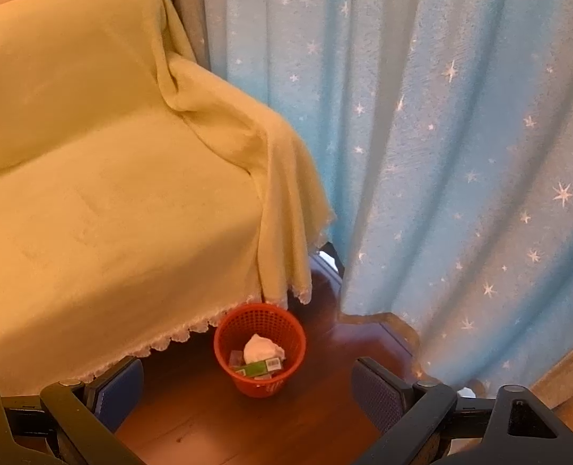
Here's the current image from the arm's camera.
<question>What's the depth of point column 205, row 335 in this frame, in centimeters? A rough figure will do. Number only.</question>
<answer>120</answer>
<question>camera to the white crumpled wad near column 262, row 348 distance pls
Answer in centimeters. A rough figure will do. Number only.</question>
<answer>107</answer>
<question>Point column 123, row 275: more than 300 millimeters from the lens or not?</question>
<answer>yes</answer>
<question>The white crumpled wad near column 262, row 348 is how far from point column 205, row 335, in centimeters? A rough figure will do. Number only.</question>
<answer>22</answer>
